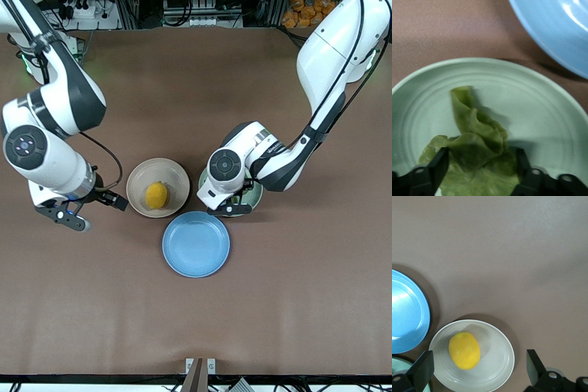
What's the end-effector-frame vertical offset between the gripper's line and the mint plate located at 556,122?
4.7 cm up
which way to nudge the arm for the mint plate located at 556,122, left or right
right
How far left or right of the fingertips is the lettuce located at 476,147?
0.2 cm left
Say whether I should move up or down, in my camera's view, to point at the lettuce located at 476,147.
up
